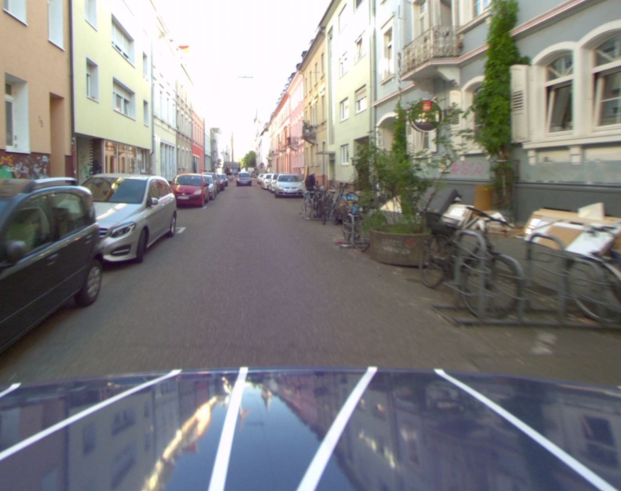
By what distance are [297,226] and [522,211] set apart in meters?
5.48

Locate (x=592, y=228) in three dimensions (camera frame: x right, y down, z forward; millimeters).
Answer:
(4715, -386, 7545)

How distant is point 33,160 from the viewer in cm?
856

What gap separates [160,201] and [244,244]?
216 cm

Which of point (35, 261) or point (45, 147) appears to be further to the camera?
point (45, 147)

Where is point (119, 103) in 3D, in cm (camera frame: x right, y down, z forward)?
(-916, -664, 1606)

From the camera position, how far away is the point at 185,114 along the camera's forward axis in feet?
113

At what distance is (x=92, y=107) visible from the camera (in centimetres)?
1200

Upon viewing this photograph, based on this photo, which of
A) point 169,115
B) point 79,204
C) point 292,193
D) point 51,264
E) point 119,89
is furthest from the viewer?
point 169,115

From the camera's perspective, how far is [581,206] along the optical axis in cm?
785

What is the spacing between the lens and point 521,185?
935cm

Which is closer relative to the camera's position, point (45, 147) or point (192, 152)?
point (45, 147)

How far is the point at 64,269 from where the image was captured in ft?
11.8

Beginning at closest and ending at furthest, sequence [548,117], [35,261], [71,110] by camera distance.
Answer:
1. [35,261]
2. [548,117]
3. [71,110]

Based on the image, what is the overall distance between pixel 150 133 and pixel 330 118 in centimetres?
1281

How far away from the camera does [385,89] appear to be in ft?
54.0

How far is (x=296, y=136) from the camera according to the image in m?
43.4

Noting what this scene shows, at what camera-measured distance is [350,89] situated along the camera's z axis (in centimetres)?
2126

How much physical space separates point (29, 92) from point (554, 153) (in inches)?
475

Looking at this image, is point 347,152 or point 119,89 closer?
point 119,89

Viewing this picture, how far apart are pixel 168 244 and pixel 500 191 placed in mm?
7799

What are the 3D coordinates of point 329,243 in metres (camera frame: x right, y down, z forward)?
(0.36, -0.08, 9.25)

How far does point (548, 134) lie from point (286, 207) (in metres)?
10.9
